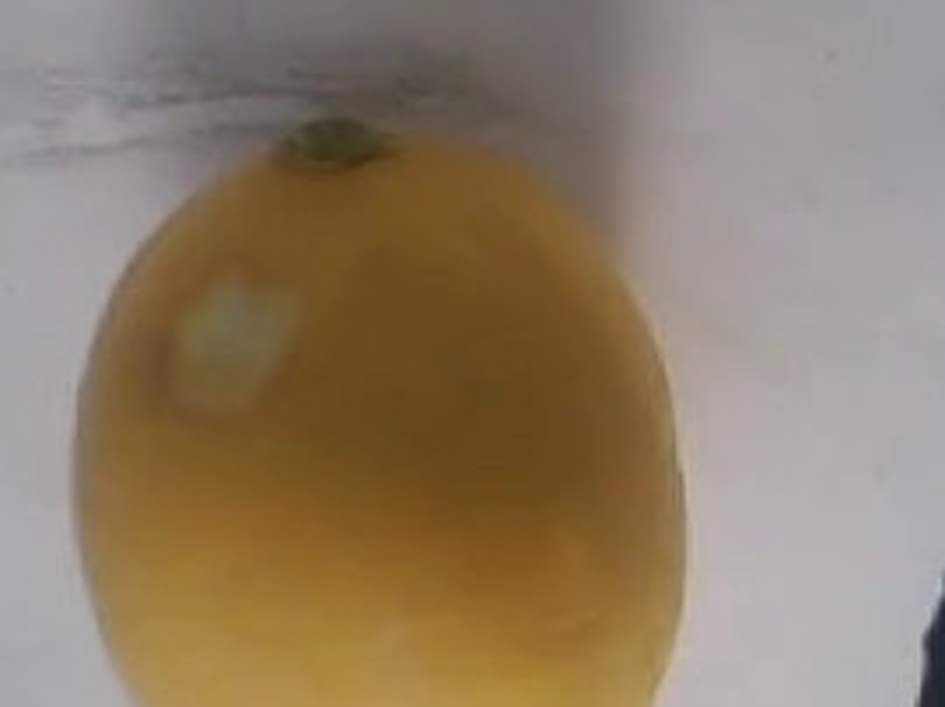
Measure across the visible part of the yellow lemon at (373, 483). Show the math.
Physical size ~ 5.1 cm
Edges: (78, 483), (680, 483)
Apparent size = 680 - 78 = 602 px
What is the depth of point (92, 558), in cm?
14.8
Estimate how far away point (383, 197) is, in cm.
14.1
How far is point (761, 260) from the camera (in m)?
0.176
